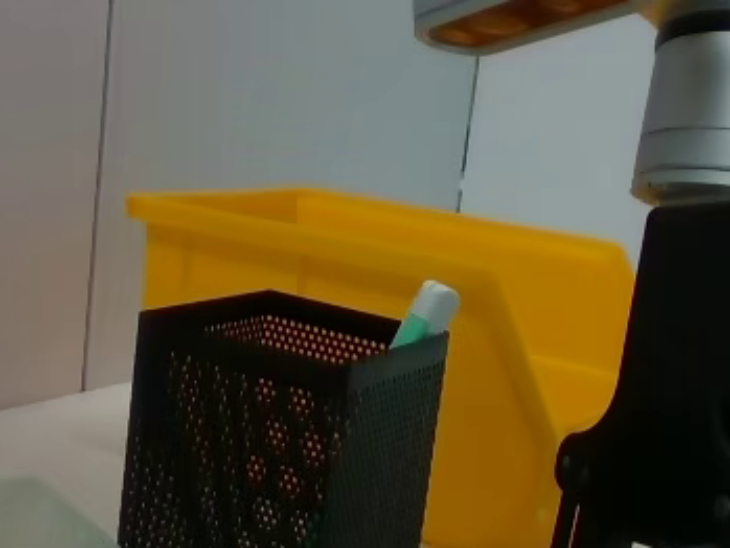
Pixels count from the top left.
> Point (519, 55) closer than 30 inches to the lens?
No.
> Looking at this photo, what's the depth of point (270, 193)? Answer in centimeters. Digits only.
65.3
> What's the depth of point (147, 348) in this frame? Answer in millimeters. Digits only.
378
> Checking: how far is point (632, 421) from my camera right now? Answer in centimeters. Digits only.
33.0
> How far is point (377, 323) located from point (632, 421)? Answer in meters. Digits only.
0.113
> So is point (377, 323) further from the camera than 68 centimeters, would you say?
No.
